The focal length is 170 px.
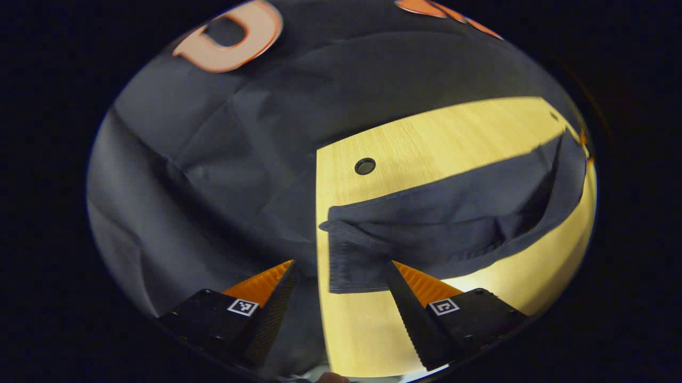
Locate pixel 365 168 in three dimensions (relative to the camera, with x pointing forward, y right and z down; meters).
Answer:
(0.431, 0.064, -0.079)

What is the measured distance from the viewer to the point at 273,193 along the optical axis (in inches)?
24.65

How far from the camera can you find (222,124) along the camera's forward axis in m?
0.355

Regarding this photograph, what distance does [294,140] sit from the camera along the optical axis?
50.2 cm

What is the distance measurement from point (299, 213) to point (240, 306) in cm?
65.1

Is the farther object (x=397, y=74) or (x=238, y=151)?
(x=238, y=151)

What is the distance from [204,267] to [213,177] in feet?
1.111

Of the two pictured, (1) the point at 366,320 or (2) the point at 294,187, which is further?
(2) the point at 294,187

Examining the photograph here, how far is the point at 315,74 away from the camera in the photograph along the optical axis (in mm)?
298

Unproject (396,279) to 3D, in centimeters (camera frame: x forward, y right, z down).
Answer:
(12.0, 4.6, 7.9)

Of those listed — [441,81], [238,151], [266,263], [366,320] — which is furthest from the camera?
[266,263]

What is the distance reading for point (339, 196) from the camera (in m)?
0.419

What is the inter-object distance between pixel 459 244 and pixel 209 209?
692mm

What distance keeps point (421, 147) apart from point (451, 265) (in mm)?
319

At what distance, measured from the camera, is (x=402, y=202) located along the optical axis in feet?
1.057

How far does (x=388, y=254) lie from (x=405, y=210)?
0.327 ft

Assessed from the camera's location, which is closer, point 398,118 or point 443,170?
point 443,170

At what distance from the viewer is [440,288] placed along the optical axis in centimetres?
8.8

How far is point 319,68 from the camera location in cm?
28.3

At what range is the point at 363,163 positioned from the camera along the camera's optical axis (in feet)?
1.451

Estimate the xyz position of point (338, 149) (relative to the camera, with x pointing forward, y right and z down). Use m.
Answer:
(0.524, -0.008, -0.166)

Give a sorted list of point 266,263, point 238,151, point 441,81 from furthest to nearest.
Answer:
point 266,263 → point 238,151 → point 441,81

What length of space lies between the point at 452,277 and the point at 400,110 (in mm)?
495
